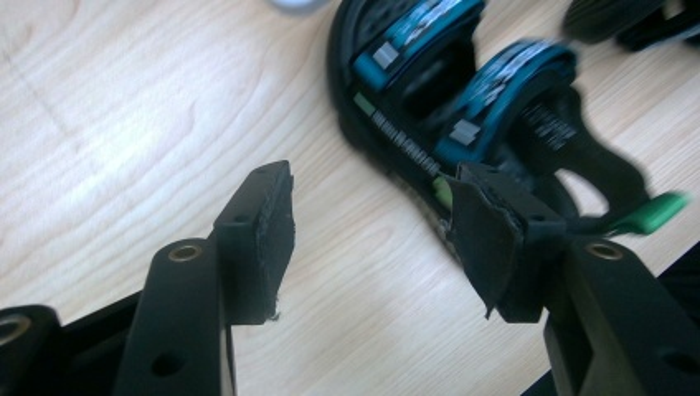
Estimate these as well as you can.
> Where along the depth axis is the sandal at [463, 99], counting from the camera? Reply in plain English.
It's 5.5 inches away.
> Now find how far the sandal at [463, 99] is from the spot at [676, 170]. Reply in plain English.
It's about 7.1 inches.
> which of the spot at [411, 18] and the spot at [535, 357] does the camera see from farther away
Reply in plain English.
The spot at [535, 357] is the farther one.
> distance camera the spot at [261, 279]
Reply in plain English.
The camera is 3.2 inches from the spot at [261, 279].
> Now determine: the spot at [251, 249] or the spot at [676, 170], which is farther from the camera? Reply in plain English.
The spot at [676, 170] is farther.
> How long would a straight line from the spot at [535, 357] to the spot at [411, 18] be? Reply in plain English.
It's about 7.9 inches.
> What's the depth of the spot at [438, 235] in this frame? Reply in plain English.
The camera is 8.4 inches from the spot at [438, 235].
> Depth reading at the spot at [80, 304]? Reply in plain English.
Maybe 8.0 inches.
